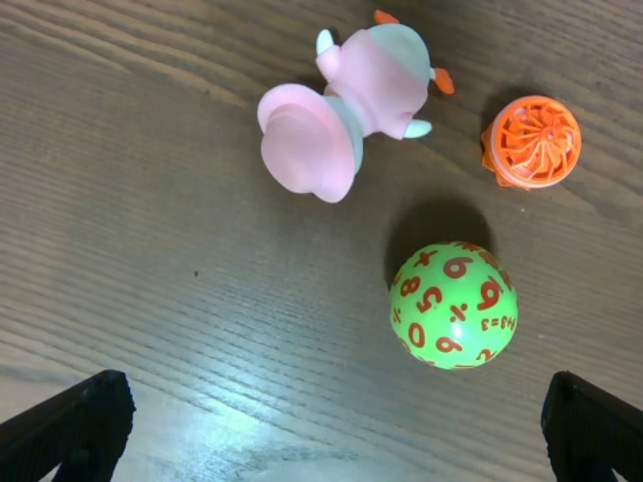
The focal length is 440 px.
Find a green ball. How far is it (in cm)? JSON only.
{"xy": [453, 295], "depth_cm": 20.2}
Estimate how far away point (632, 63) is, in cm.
27.2
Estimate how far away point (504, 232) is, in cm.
26.8
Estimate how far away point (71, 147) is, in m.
0.256
